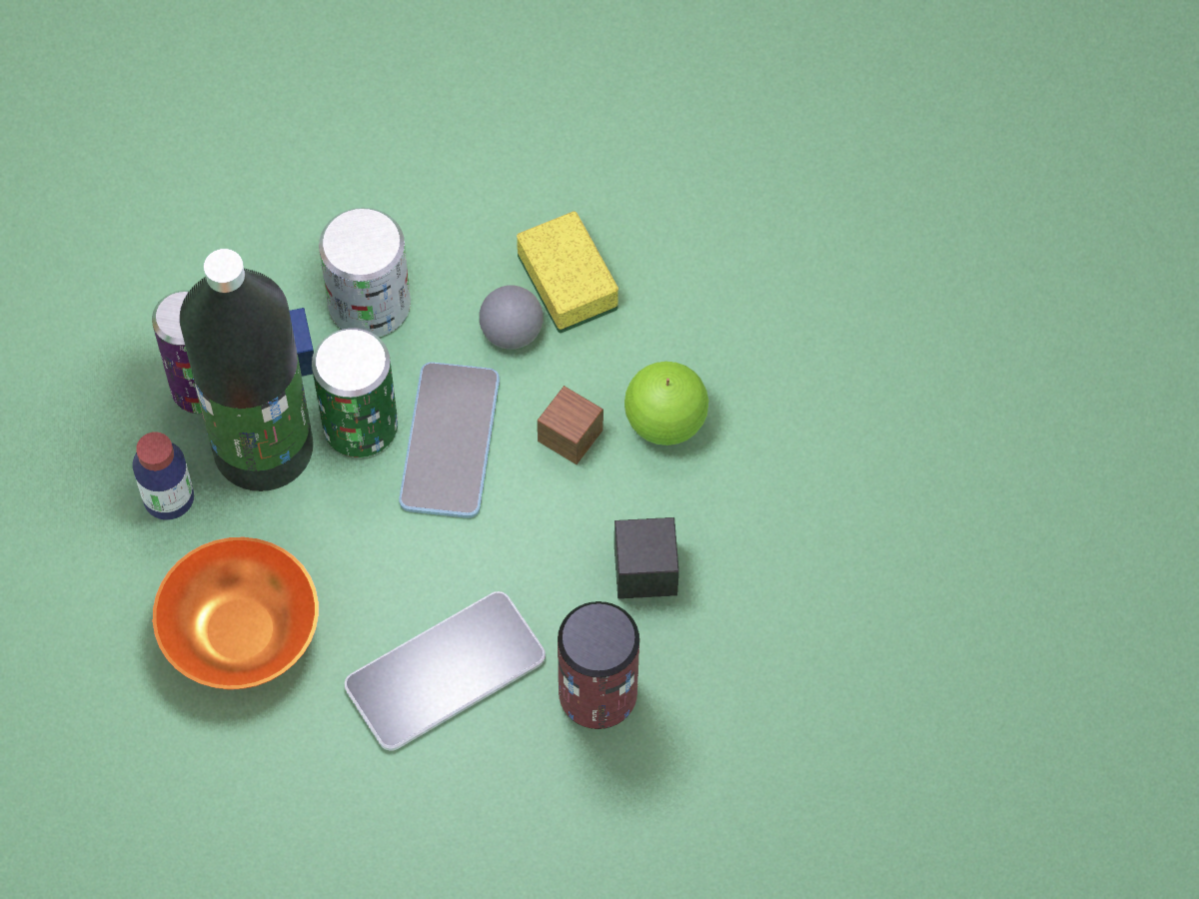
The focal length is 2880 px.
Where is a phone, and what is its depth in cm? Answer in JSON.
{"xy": [444, 670], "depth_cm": 241.5}
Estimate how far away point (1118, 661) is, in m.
2.431
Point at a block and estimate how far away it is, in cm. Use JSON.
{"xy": [570, 425], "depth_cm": 248.3}
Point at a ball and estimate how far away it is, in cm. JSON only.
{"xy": [511, 317], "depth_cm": 251.8}
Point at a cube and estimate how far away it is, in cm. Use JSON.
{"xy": [645, 557], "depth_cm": 241.6}
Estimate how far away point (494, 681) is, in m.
2.411
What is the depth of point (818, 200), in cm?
263.6
